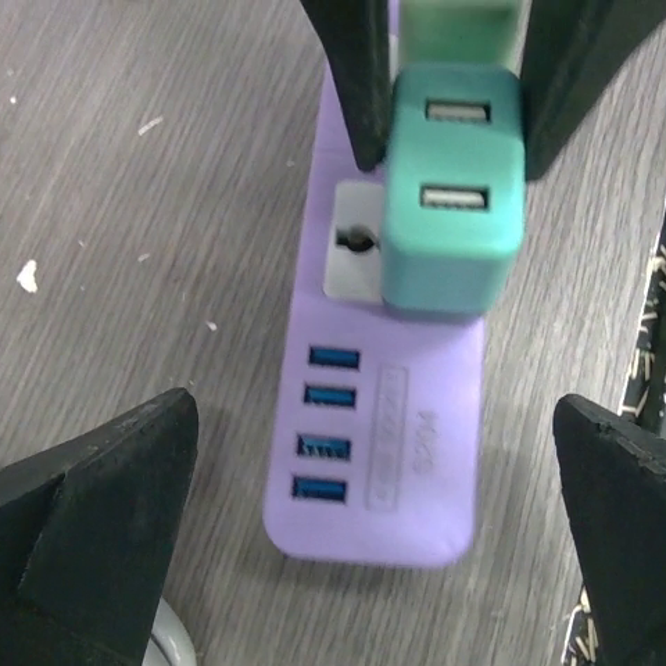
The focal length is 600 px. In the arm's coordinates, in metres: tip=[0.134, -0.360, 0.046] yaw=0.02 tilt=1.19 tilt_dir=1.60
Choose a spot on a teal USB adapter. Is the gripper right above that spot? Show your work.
Teal USB adapter: at (451, 229)
Where the gripper would land: (374, 408)
Error right in the image ≈ 0.015 m
Error up in the image ≈ 0.023 m
Image right, in the arm's axes = (cos(yaw), sin(yaw)) = (cos(0.02), sin(0.02)) = (1.000, 0.020)
Image up, in the arm's axes = (-sin(yaw), cos(yaw)) = (-0.020, 1.000)
Move = error right × image right + error up × image up = 0.015 × (1.000, 0.020) + 0.023 × (-0.020, 1.000) = (0.015, 0.023) m
Goal = tip + move = (0.134, -0.360) + (0.015, 0.023) = (0.149, -0.337) m
Distance to move = √(0.015² + 0.023²) = 0.027 m
Lined up (within 0.02 m)? 0.027 ≥ 0.02, so no
